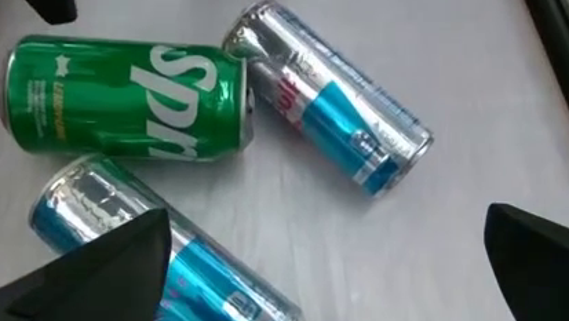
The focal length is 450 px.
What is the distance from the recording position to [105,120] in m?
0.22

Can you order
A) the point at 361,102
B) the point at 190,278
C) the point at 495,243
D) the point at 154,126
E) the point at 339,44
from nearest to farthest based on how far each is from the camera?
the point at 495,243, the point at 190,278, the point at 154,126, the point at 361,102, the point at 339,44

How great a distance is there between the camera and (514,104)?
343 mm

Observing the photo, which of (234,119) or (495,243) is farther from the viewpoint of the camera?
(234,119)

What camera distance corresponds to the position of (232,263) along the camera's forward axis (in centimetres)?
21.3

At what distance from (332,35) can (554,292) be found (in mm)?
283

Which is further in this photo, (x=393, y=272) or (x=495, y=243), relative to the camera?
(x=393, y=272)

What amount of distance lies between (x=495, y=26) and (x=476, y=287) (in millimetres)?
220

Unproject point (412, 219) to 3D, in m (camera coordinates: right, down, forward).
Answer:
(0.083, 0.038, 0.290)

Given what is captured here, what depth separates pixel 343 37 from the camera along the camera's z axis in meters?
0.34

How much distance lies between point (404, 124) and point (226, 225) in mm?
119

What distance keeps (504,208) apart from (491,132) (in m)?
0.24

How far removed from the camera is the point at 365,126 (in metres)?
0.25

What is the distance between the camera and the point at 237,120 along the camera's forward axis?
0.24m

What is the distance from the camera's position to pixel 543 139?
33.3 cm

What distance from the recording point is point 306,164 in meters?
0.29

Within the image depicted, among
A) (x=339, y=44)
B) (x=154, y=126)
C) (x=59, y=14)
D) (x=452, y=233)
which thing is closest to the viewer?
(x=59, y=14)

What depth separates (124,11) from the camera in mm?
318

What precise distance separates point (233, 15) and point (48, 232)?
0.20 meters

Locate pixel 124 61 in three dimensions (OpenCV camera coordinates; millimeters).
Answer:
(-80, -50, 224)

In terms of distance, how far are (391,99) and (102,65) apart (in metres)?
0.16

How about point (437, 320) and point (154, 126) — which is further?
point (437, 320)

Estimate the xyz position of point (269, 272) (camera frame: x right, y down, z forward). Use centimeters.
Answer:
(-0.9, 6.5, 26.2)
